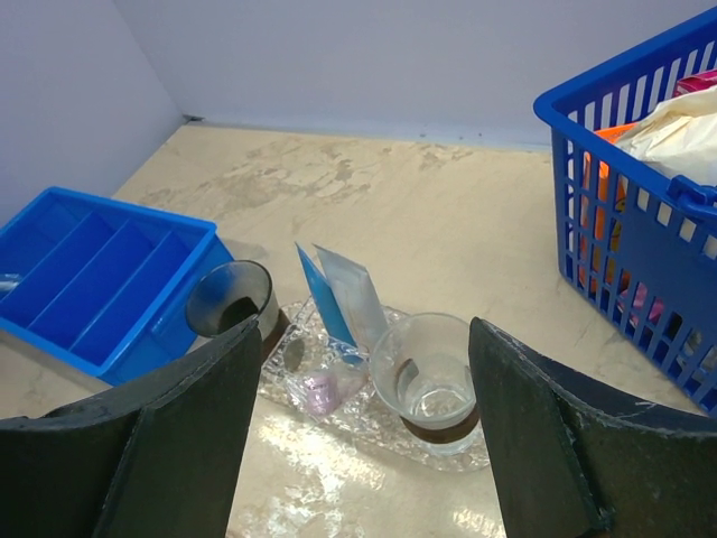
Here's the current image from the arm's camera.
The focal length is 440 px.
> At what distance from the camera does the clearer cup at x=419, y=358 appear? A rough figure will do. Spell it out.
Thirty-six centimetres
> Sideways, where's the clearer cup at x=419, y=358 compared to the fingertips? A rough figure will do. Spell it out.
Right: four centimetres
